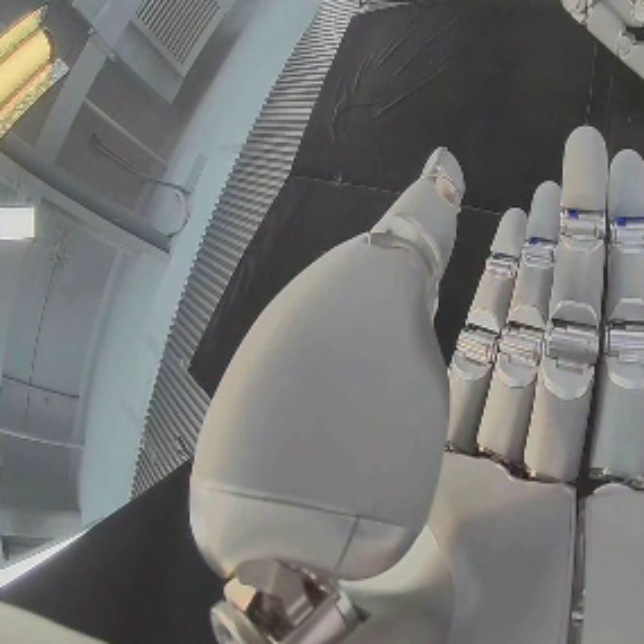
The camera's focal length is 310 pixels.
pixel (x=175, y=141) z-depth (cm):
204
nearest to cam (pixel (x=229, y=21)|pixel (x=181, y=222)):
pixel (x=181, y=222)
camera depth of pixel (x=281, y=276) (cm):
107
pixel (x=193, y=91) observed depth (cm):
201
nearer of pixel (x=224, y=288) and pixel (x=175, y=120):
pixel (x=224, y=288)
Distance (pixel (x=181, y=222), pixel (x=175, y=141)) (cm):
75
pixel (x=193, y=91) → pixel (x=281, y=276) length (cm):
177
